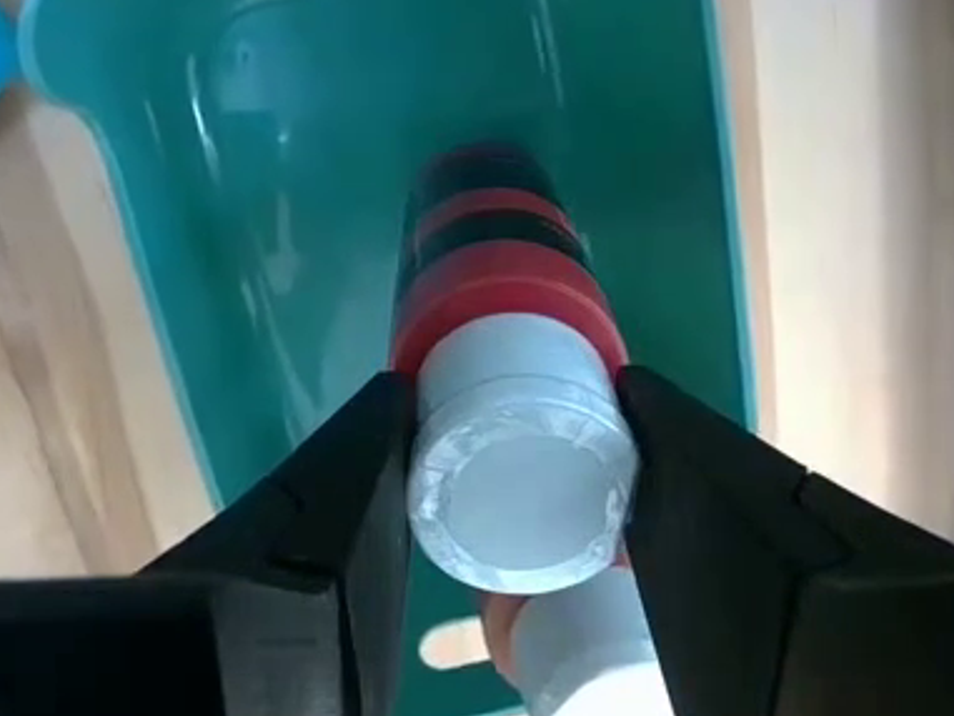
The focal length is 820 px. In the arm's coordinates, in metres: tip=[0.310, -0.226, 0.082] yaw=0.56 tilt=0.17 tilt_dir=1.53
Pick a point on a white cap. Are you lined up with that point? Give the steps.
White cap: at (524, 456)
Spot straight below the gripper: (530, 416)
Error right in the picture ≈ -0.005 m
Error up in the picture ≈ 0.003 m
Picture right, in the arm's axes = (cos(yaw), sin(yaw)) = (cos(0.56), sin(0.56)) = (0.847, 0.531)
Picture up, in the arm's axes = (-sin(yaw), cos(yaw)) = (-0.531, 0.847)
Move = error right × picture right + error up × picture up = -0.005 × (0.847, 0.531) + 0.003 × (-0.531, 0.847) = (-0.006, 0.000) m
Goal = tip + move = (0.310, -0.226) + (-0.006, 0.000) = (0.304, -0.226) m
Distance to move = √((-0.006)² + 0.000²) = 0.006 m
Lined up (within 0.02 m)? 0.006 < 0.02, so yes
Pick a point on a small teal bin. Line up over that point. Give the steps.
Small teal bin: at (286, 41)
Spot straight below the gripper: (530, 416)
Error right in the picture ≈ -0.039 m
Error up in the picture ≈ 0.053 m
Picture right, in the arm's axes = (cos(yaw), sin(yaw)) = (cos(0.56), sin(0.56)) = (0.847, 0.531)
Picture up, in the arm's axes = (-sin(yaw), cos(yaw)) = (-0.531, 0.847)
Move = error right × picture right + error up × picture up = -0.039 × (0.847, 0.531) + 0.053 × (-0.531, 0.847) = (-0.061, 0.024) m
Goal = tip + move = (0.310, -0.226) + (-0.061, 0.024) = (0.249, -0.202) m
Distance to move = √((-0.061)² + 0.024²) = 0.066 m
Lined up already (within 0.02 m)? 0.066 ≥ 0.02, so no
